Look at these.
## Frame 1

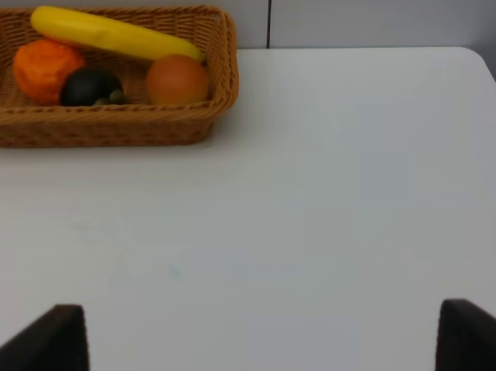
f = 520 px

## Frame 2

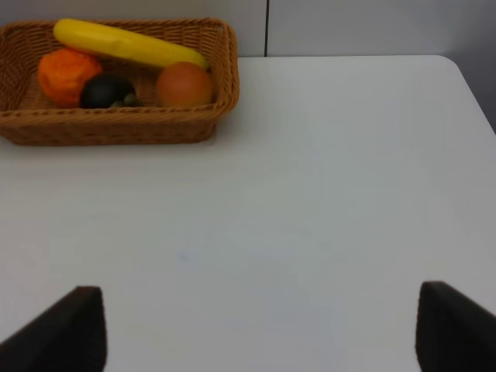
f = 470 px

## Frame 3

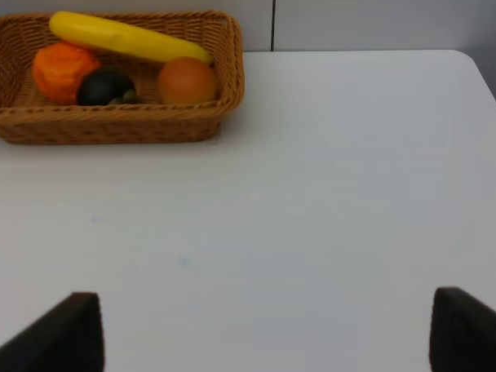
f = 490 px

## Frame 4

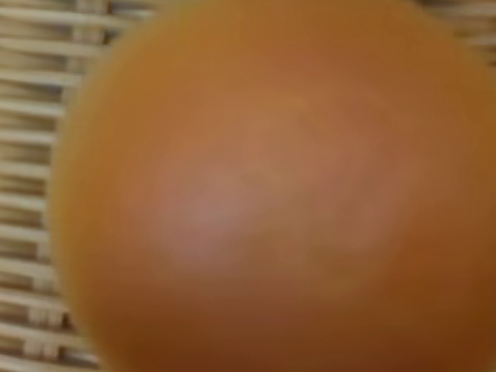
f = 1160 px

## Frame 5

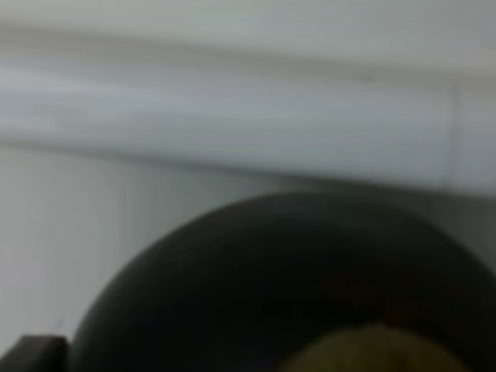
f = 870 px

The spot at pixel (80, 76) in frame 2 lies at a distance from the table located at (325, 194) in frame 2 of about 29.8 cm.
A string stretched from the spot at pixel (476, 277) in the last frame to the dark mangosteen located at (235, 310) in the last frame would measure 3.0 cm.
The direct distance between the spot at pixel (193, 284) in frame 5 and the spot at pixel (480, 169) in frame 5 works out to 4.6 cm.
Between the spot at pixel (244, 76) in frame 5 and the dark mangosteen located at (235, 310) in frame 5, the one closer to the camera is the dark mangosteen located at (235, 310) in frame 5.
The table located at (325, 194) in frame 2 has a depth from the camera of 49.6 cm.
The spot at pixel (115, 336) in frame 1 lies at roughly 40.0 cm from the camera.
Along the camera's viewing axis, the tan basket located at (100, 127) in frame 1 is 49.9 cm out.
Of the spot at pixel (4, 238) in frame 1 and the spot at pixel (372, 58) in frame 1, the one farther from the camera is the spot at pixel (372, 58) in frame 1.
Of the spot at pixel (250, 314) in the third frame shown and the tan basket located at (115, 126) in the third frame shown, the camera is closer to the spot at pixel (250, 314) in the third frame shown.
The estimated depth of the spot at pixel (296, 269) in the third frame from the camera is 43.6 cm.
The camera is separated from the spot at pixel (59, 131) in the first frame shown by 50.0 cm.
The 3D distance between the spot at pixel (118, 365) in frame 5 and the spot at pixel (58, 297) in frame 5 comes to 5.4 cm.
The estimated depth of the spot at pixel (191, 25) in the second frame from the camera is 59.7 cm.
